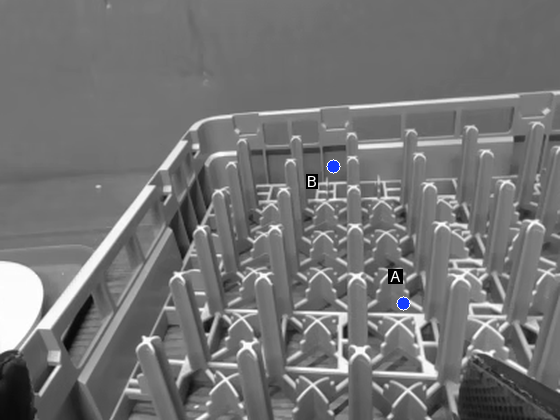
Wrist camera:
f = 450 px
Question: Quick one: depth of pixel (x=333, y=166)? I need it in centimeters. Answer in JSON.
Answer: {"estimate_cm": 49.4}

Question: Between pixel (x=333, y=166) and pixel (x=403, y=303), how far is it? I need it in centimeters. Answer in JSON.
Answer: {"estimate_cm": 19.8}

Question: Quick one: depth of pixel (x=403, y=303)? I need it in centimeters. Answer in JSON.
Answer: {"estimate_cm": 33.7}

